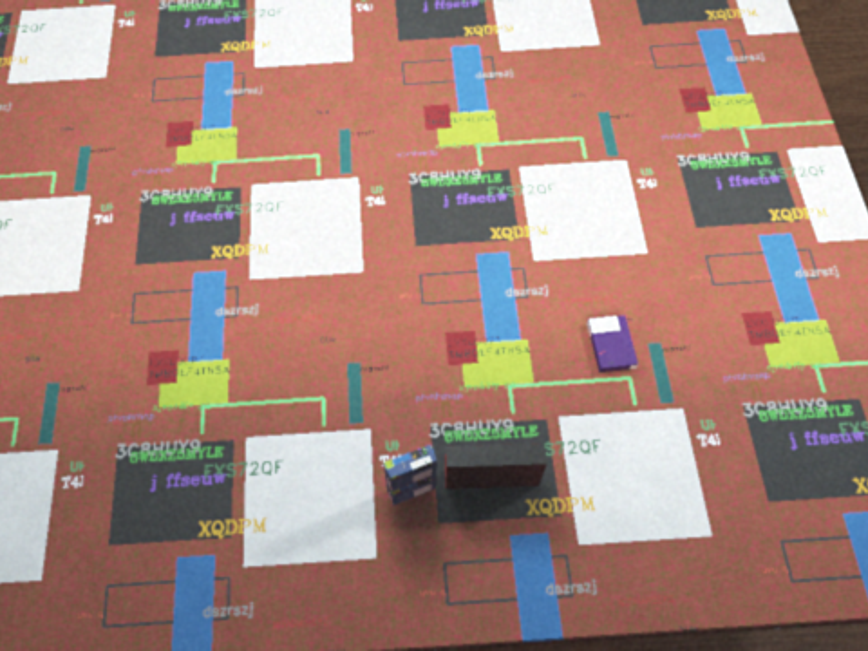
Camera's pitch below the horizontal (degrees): 62°
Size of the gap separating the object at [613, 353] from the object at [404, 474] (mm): 249mm
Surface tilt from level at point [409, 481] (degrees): 90°
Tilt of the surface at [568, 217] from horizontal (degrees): 0°
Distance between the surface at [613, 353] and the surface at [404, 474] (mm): 328mm
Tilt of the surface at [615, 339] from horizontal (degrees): 0°
